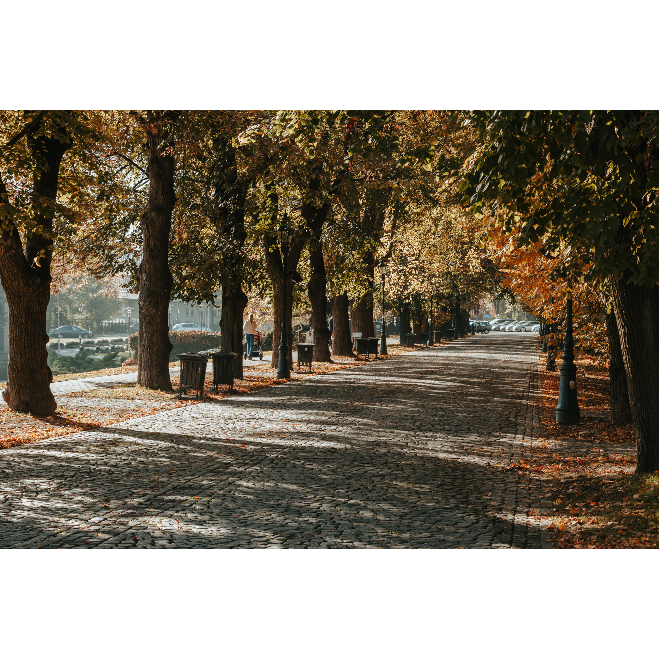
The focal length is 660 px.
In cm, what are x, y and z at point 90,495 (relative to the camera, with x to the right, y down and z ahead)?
(-243, 169, 670)

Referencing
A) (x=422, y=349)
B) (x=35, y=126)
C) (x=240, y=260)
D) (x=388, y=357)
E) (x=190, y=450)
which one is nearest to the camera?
(x=190, y=450)

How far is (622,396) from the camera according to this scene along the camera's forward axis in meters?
10.7

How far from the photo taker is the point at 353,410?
516 inches

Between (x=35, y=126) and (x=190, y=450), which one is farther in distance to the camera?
(x=35, y=126)

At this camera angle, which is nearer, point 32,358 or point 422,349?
point 32,358

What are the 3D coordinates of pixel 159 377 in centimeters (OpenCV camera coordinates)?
(-407, 113, 1572)

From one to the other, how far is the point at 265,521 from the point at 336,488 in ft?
4.44

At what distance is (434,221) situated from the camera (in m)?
26.5

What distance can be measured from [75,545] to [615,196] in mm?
5305

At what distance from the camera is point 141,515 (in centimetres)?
602

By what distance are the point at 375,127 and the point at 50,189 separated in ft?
23.5

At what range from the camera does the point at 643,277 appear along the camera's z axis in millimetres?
5895

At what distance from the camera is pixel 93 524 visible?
569cm

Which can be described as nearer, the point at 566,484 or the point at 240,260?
the point at 566,484

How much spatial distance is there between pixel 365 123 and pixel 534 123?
2711mm

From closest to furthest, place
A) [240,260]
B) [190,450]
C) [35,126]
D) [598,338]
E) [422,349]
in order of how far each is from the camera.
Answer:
[190,450]
[35,126]
[598,338]
[240,260]
[422,349]

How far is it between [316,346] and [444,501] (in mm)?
18999

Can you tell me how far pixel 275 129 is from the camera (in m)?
7.92

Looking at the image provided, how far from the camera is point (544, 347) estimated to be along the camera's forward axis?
3028cm

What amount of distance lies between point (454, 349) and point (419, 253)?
26.4 feet

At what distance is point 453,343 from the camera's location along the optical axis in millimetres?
48156

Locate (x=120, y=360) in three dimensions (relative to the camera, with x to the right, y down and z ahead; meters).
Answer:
(-12.22, 1.80, 38.53)
